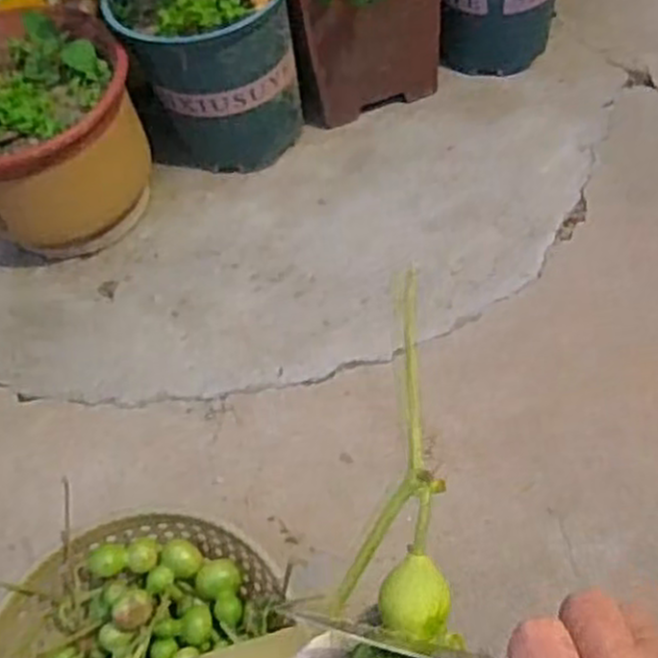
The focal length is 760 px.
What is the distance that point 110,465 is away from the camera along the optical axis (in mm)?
945

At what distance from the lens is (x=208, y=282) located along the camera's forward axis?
1079mm

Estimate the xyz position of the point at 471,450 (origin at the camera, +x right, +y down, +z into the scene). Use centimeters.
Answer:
(17.2, 14.4, 88.1)

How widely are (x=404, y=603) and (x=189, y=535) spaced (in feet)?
1.72

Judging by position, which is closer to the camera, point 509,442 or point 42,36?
point 509,442

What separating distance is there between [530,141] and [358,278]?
0.35 metres

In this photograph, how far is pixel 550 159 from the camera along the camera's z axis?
110.9 cm

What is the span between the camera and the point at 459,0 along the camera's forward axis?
1121mm

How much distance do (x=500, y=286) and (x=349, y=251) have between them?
0.705 ft

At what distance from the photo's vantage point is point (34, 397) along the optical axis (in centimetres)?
101.7

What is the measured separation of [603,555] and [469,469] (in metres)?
0.17

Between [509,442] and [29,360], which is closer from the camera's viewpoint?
[509,442]

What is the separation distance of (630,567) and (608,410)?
19.0 cm

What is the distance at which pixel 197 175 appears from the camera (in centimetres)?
120.2

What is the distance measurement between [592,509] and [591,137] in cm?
58.3

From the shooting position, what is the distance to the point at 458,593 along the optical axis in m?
0.80

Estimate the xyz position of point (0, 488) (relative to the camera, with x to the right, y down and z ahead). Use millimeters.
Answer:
(-378, 189, 953)

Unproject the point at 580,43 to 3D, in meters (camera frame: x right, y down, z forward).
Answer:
(0.425, -0.476, 1.242)

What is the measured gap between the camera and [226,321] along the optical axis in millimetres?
1038

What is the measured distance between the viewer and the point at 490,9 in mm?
1143

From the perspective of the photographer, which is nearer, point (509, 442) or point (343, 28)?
point (509, 442)
